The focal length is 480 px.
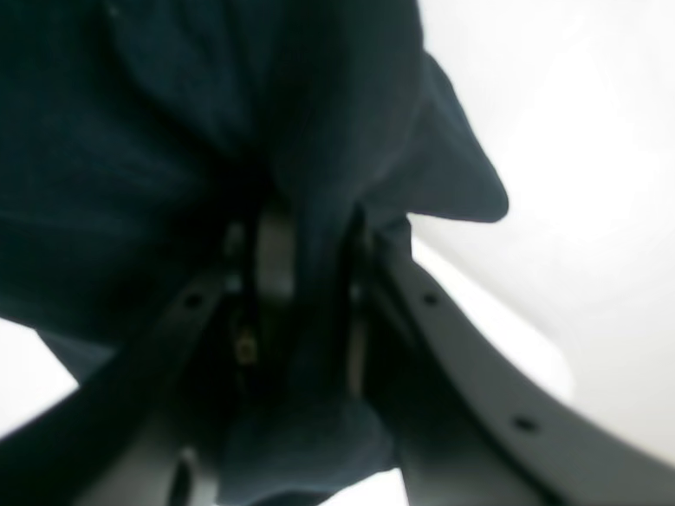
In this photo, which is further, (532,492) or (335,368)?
(335,368)

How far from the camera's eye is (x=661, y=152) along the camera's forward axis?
46.9 centimetres

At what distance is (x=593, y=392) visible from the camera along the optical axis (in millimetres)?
785

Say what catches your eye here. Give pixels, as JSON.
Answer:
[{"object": "T-shirt", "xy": [61, 116]}]

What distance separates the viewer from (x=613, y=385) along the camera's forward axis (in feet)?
2.454

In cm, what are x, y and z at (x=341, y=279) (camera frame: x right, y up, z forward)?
(0.1, -0.6, 10.6)

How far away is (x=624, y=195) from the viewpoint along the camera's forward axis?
51.9 centimetres

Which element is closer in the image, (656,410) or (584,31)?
(584,31)

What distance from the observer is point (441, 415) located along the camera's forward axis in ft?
0.219

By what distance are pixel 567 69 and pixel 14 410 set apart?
0.570 meters

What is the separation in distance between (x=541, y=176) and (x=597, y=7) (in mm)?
184

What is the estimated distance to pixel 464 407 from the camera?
60 millimetres

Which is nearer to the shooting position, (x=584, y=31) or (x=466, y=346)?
(x=466, y=346)

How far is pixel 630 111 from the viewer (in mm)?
452

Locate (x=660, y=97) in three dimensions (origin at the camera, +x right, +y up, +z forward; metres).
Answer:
(0.285, 0.138, 0.433)

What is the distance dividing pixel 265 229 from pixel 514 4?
417 mm

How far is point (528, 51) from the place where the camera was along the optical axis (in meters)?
0.447

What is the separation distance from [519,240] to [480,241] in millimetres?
51
